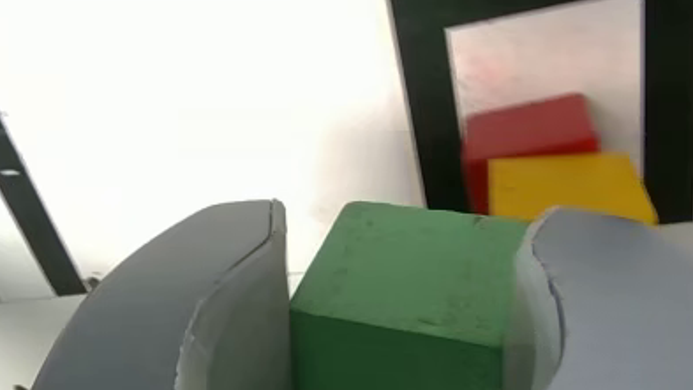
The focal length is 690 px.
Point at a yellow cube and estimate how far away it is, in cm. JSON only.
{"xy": [591, 182], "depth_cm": 19.6}
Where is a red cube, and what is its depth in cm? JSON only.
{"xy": [556, 126], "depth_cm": 22.2}
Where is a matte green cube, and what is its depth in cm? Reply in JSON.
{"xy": [364, 369], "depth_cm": 11.6}
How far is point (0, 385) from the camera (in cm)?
39.8
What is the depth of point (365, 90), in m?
0.26
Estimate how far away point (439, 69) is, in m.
0.24
